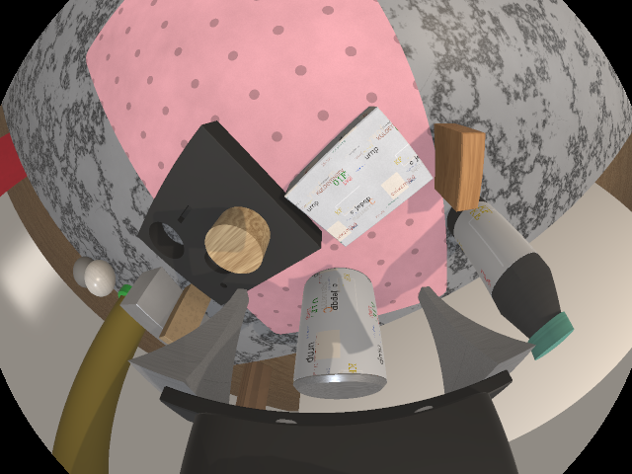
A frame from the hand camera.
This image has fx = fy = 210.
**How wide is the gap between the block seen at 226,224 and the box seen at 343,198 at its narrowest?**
0.008m

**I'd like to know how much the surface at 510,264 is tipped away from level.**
89°

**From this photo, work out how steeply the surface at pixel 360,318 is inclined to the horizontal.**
90°

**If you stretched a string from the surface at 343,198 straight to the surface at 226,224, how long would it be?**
0.076m

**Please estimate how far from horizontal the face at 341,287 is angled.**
90°

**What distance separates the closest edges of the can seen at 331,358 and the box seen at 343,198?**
0.041m

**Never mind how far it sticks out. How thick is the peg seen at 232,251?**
0.043m

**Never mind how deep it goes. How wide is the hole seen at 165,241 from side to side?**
0.044m

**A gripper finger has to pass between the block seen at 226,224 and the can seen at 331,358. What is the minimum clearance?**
0.033m

